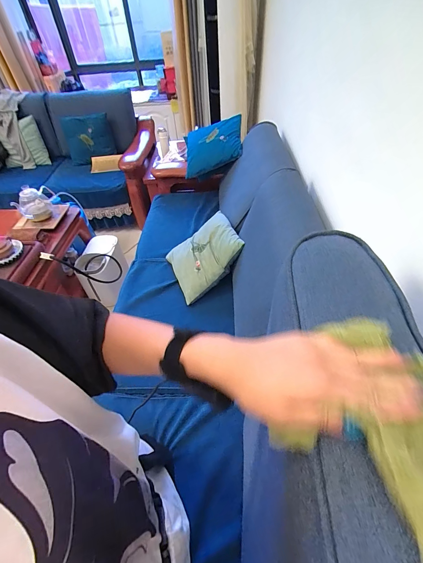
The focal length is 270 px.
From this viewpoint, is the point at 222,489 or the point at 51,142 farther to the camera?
the point at 51,142

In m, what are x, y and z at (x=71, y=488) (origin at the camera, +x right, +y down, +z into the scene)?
(-0.097, 0.143, 0.186)

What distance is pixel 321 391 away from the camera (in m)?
0.216

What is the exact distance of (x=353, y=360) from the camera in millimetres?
239

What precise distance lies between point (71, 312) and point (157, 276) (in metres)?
1.006

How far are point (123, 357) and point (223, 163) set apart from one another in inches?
57.31

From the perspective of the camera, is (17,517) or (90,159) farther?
(90,159)

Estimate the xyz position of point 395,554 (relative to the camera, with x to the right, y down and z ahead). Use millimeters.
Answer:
(110, 164, 161)

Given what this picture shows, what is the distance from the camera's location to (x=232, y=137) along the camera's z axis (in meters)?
1.497

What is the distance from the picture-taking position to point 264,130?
1348mm

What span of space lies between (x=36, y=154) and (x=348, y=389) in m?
2.772

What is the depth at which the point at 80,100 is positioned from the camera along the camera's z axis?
2003 millimetres

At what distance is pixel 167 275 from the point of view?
1.290 metres

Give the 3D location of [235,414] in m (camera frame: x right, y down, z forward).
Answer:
(0.077, 0.422, 0.851)

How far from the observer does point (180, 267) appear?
1.266 metres

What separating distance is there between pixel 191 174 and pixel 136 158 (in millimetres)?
656

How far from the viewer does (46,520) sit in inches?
6.36

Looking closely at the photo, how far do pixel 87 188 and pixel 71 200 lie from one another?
11.05 inches

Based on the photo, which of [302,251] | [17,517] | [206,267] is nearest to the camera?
[17,517]

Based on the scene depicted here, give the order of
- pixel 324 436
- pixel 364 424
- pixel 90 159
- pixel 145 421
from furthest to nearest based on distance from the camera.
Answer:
pixel 90 159 → pixel 145 421 → pixel 324 436 → pixel 364 424

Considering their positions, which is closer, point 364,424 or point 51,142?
point 364,424

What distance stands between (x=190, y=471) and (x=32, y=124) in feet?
8.627

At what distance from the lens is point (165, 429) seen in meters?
0.880
